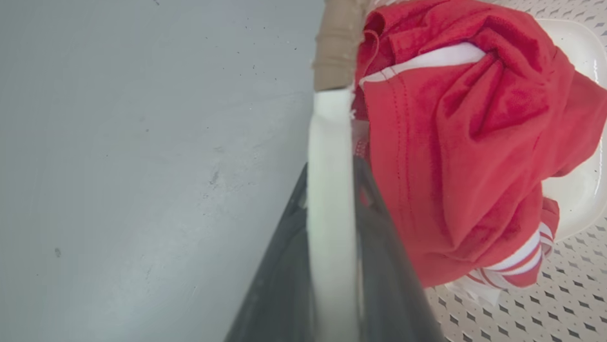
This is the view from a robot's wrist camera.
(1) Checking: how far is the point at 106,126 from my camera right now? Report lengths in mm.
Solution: 485
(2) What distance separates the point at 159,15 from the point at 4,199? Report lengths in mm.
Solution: 346
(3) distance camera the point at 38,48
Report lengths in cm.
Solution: 47.1
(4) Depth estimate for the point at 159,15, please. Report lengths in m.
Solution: 0.467
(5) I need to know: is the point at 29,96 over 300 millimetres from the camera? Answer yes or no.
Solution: yes
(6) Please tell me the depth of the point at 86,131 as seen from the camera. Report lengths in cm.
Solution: 48.6
